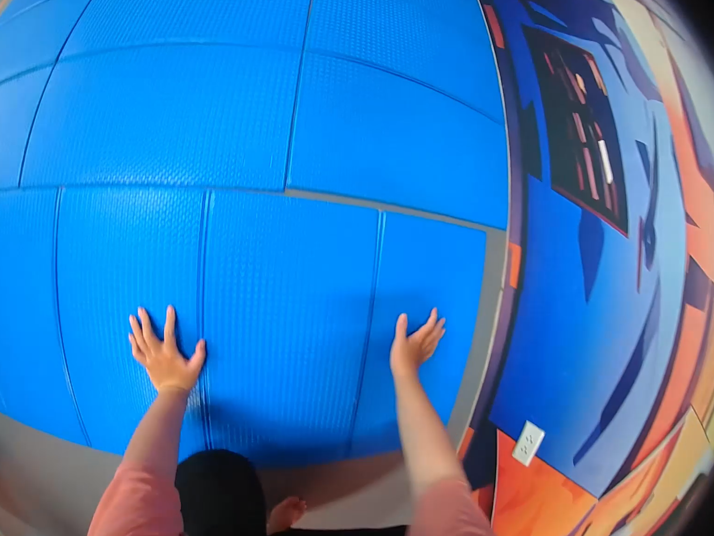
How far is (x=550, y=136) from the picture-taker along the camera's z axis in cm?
59.4

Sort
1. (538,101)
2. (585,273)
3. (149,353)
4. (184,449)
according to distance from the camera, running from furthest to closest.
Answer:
(538,101) → (585,273) → (184,449) → (149,353)

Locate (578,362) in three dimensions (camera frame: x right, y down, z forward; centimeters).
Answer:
(54.3, 22.0, 50.3)

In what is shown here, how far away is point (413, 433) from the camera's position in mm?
424

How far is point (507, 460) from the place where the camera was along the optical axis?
0.622m

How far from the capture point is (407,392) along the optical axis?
1.601 feet

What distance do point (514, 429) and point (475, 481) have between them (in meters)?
0.262

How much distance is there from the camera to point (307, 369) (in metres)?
0.556

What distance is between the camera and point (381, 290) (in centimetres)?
59.6

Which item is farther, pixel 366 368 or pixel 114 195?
pixel 114 195

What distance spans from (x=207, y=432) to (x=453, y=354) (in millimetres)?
618

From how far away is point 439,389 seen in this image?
682 millimetres

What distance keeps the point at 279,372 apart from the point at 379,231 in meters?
0.351

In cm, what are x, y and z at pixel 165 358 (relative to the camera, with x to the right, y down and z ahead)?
(-34.0, 16.6, 41.1)

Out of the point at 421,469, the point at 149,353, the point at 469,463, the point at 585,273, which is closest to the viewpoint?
the point at 421,469

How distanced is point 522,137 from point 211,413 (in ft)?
3.537

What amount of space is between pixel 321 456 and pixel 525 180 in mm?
929

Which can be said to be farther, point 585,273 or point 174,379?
point 585,273

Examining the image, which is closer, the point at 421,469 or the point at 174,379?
the point at 421,469

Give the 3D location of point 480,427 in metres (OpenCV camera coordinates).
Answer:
(0.419, 0.506, 0.759)

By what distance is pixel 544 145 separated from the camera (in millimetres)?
615

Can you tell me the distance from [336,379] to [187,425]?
34.6 centimetres

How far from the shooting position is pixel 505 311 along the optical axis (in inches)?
29.79
